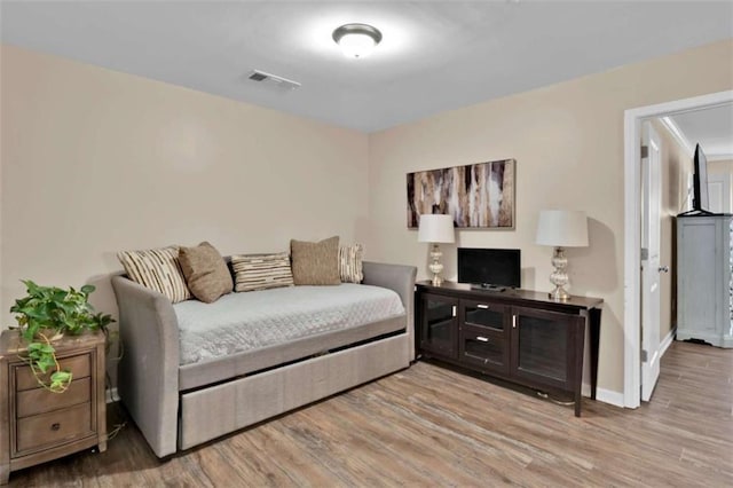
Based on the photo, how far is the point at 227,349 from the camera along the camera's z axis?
2217 millimetres

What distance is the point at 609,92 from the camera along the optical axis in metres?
2.65

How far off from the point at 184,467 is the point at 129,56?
8.03 feet

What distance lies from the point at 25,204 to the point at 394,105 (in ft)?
9.05

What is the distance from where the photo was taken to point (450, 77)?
278cm

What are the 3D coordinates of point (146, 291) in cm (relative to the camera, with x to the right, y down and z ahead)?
(-116, 25, 203)

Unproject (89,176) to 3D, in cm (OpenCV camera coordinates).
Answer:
(-188, -46, 262)

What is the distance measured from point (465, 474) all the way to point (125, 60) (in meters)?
3.16

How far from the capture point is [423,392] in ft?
9.31

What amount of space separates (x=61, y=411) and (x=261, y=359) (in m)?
0.99

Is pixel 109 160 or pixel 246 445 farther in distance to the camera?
pixel 109 160

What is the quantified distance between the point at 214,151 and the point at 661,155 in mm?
3725

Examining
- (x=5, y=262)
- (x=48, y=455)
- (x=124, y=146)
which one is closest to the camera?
(x=48, y=455)

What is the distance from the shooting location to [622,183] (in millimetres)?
2602

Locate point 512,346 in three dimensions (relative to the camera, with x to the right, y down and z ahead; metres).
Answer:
(1.04, 0.73, 2.76)

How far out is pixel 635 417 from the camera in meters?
2.45

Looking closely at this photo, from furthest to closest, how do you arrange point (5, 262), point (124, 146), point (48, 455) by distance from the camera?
point (124, 146)
point (5, 262)
point (48, 455)

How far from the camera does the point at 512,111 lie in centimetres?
316

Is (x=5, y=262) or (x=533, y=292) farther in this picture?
(x=533, y=292)

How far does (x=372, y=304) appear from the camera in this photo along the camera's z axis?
3043mm

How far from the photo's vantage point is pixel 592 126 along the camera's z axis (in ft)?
8.96

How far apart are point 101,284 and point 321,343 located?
1573 millimetres

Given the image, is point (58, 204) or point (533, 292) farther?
point (533, 292)
